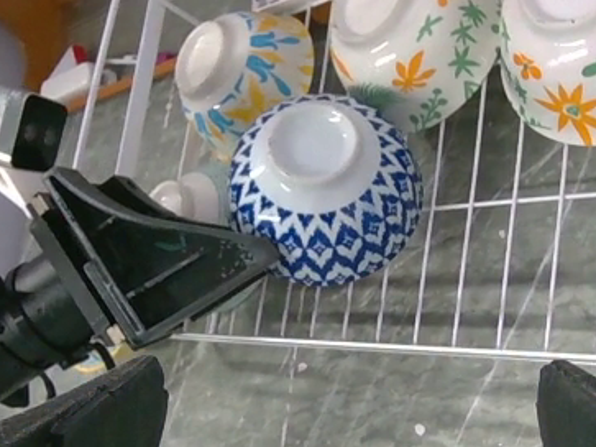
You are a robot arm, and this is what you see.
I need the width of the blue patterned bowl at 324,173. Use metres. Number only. 0.106
